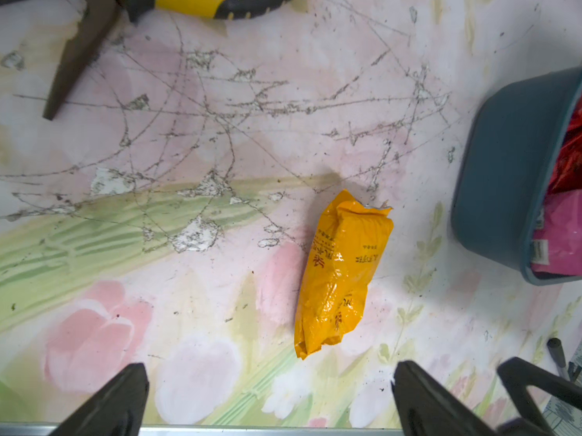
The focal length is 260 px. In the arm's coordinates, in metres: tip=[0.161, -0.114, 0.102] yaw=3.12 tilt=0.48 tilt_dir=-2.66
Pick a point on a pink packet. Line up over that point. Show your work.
Pink packet: at (566, 241)
Where the gripper would land: (214, 280)
Offset right in the picture ≈ 0.221 m
Offset up in the picture ≈ 0.019 m
Picture right, in the arm's axes = (cos(yaw), sin(yaw)) = (cos(3.12), sin(3.12)) = (-1.000, 0.022)
Picture up, in the arm's axes = (-sin(yaw), cos(yaw)) = (-0.022, -1.000)
Move = offset right × picture right + offset up × picture up = 0.221 × (-1.000, 0.022) + 0.019 × (-0.022, -1.000) = (-0.221, -0.014) m
Goal = tip + move = (0.161, -0.114) + (-0.221, -0.014) = (-0.060, -0.128) m
Length of the move = √((-0.221)² + (-0.014)²) = 0.221 m
Lined up already (within 0.02 m)? 0.221 ≥ 0.02, so no
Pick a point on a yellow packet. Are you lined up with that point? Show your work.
Yellow packet: at (350, 241)
Where the gripper would land: (214, 280)
Offset right in the picture ≈ 0.079 m
Offset up in the picture ≈ 0.024 m
Picture right, in the arm's axes = (cos(yaw), sin(yaw)) = (cos(3.12), sin(3.12)) = (-1.000, 0.022)
Picture up, in the arm's axes = (-sin(yaw), cos(yaw)) = (-0.022, -1.000)
Move = offset right × picture right + offset up × picture up = 0.079 × (-1.000, 0.022) + 0.024 × (-0.022, -1.000) = (-0.080, -0.022) m
Goal = tip + move = (0.161, -0.114) + (-0.080, -0.022) = (0.081, -0.136) m
Length of the move = √((-0.080)² + (-0.022)²) = 0.083 m
Lined up (within 0.02 m)? 0.083 ≥ 0.02, so no
